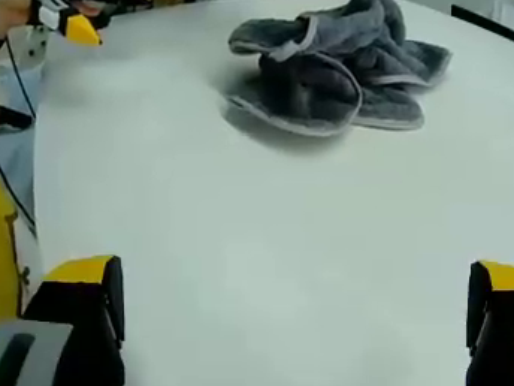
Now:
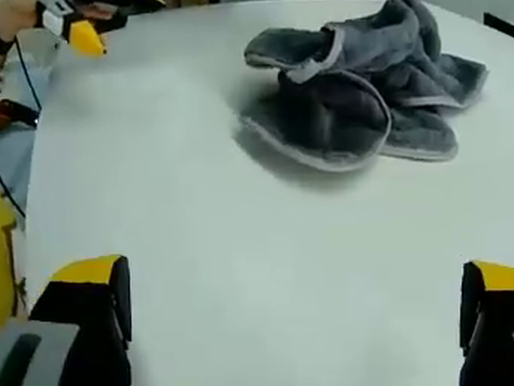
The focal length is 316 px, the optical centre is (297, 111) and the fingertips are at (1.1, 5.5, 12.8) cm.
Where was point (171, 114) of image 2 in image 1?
[162, 97]
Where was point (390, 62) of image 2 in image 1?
[359, 44]
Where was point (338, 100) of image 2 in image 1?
[314, 80]
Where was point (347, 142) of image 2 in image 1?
[324, 112]
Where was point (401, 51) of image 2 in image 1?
[368, 35]
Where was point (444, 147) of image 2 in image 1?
[411, 117]
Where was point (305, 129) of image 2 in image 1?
[286, 103]
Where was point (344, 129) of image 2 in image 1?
[321, 102]
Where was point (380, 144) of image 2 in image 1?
[352, 115]
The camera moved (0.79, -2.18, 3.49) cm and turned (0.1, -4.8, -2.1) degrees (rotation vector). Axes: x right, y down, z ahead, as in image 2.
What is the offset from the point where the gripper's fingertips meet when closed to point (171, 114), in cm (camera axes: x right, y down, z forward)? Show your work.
Match in image 1: (162, 97)
Lens distortion: too large to triangulate
Depth ≈ 30.8 cm
Right of the camera ≈ -13.0 cm
Down from the camera ≈ 0.3 cm
Offset = (right, down, depth) - fingertips = (-13.0, 0.3, 30.8) - (1.1, 5.5, 12.8) = (-14.1, -5.2, 18.0) cm
Between the fingers? no
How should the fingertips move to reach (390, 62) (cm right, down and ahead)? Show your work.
Match in image 1: (359, 44)
Lens distortion: small
With the camera's turn undone = (359, 44) rotated by (-0.1, 4.8, 2.1) degrees = (389, 46)
Disparity in y = 46 - 62 = -16 px
Pixels from centre = 46 - 111 = -65 px
Depth = (focal length · move down - pixels from centre · move ahead) / disparity = (316 · (-2.18) - (-65) · 3.49) / (-16) = (-688.88 - (-226.85)) / (-16) = -462.03 / (-16) = 28.9 cm
Right of the camera ≈ 8.9 cm
Down from the camera ≈ -4.7 cm
Offset = (right, down, depth) - fingertips = (8.9, -4.7, 28.9) - (1.1, 5.5, 12.8) = (7.8, -10.2, 16.1) cm
Between the fingers? no
